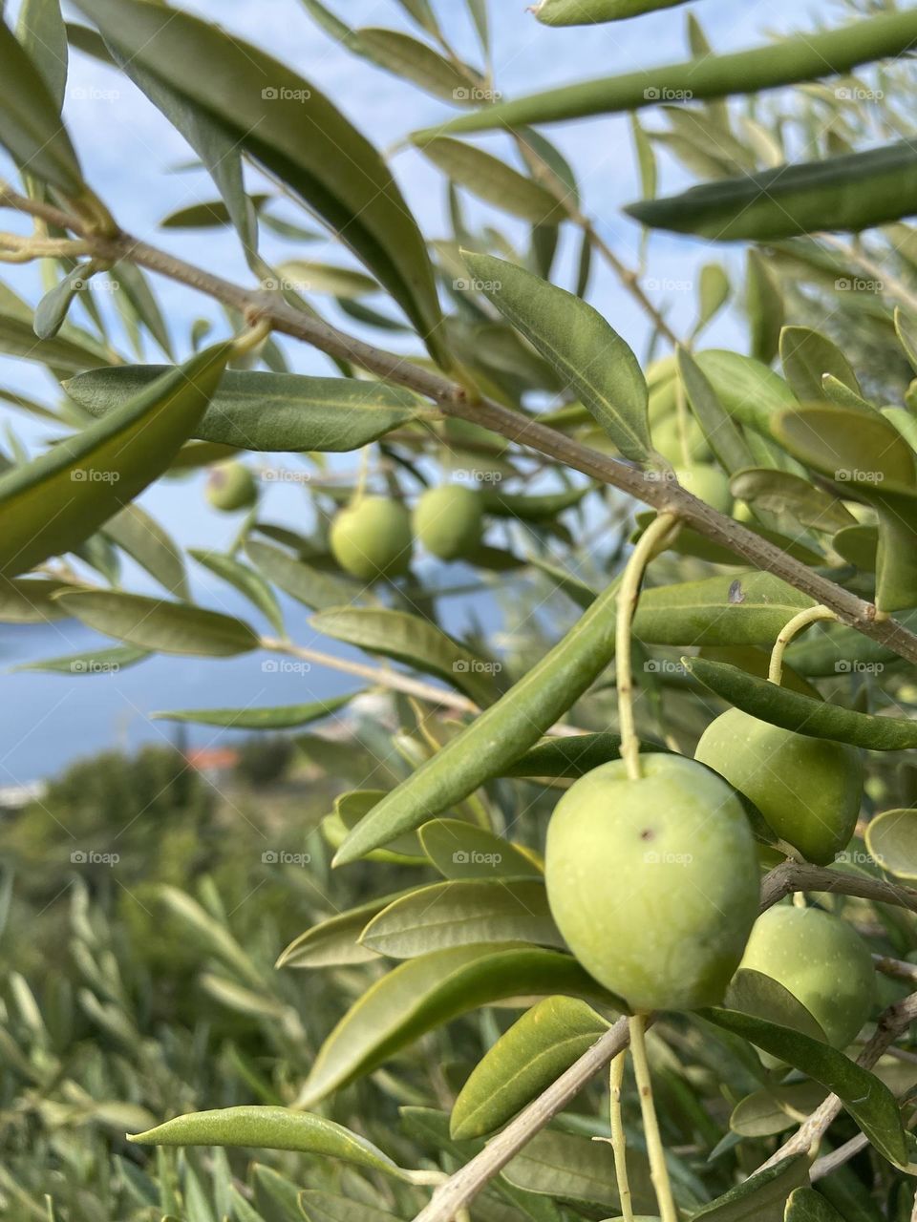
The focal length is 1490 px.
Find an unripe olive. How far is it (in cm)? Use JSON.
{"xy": [653, 880], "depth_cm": 14.0}
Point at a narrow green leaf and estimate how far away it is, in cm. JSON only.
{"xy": [267, 407], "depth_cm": 17.7}
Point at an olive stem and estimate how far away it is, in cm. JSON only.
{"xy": [623, 636], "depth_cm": 14.5}
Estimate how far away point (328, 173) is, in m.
0.155
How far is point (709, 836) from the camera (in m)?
0.142
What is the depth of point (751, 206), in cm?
16.5
